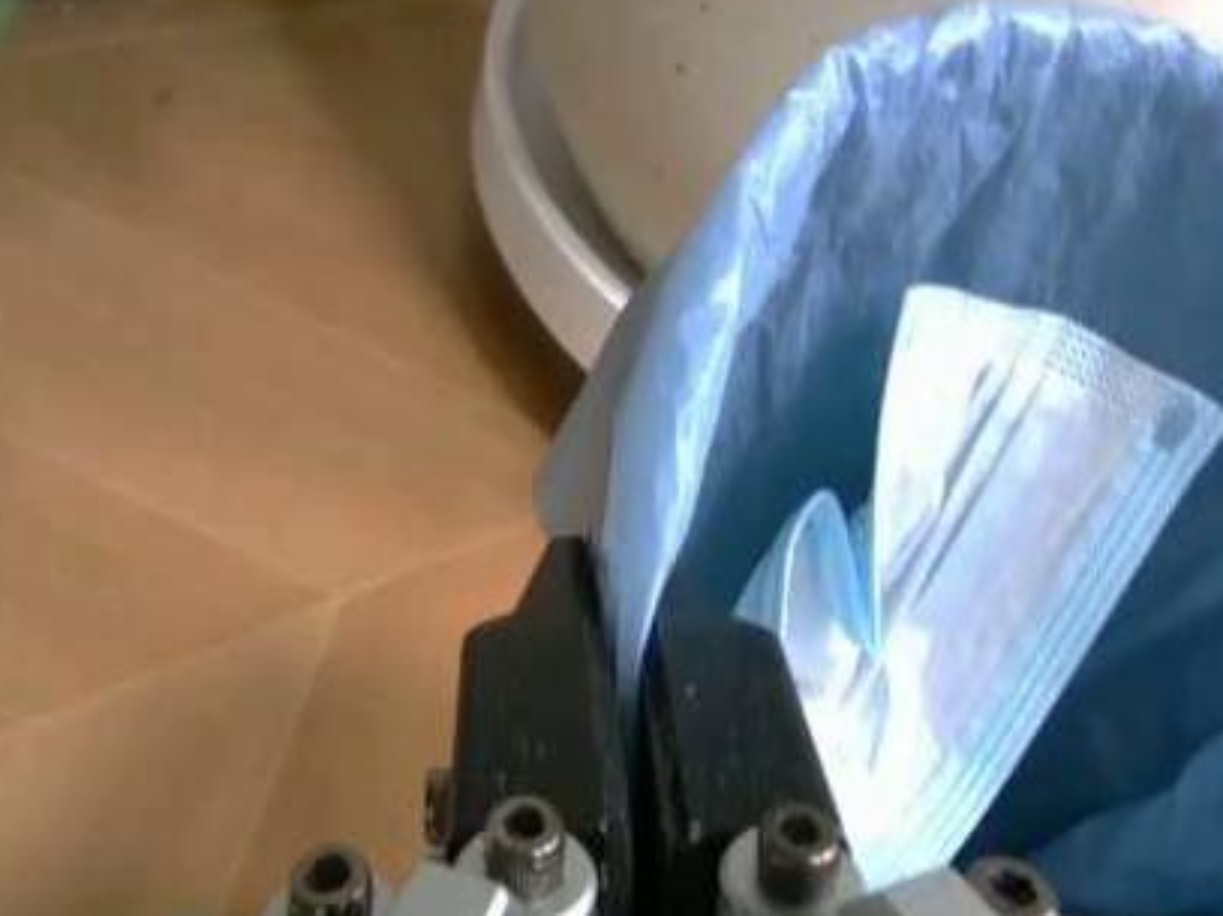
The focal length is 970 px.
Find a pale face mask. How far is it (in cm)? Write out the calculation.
Position in the image: (936, 620)
Edges: (808, 498), (1076, 665)
Size in pixels = sqrt((1076 - 808)^2 + (665 - 498)^2) = 316 px
Real size ≈ 7.0 cm
Depth = focal length * real size / size in pixels = 970 * 7.0 / 316 = 21.5 cm
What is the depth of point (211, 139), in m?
0.674
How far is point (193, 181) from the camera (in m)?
0.653
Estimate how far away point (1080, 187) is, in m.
0.186
